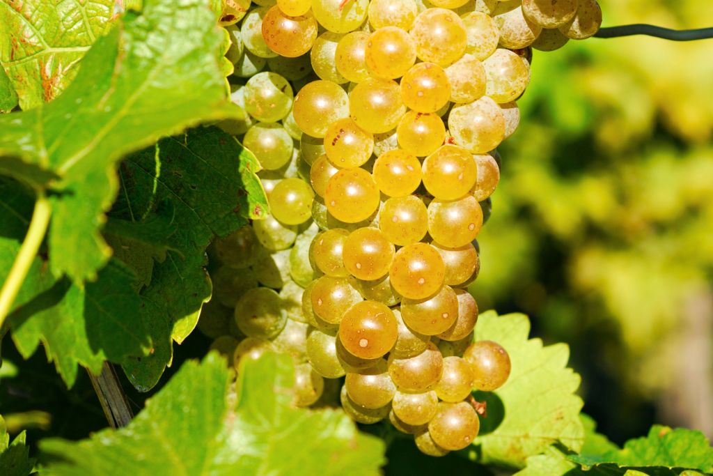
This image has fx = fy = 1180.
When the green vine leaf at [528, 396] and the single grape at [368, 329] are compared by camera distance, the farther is the green vine leaf.
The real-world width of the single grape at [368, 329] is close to 1.4 cm.
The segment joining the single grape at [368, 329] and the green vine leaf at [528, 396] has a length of 9.1 cm.
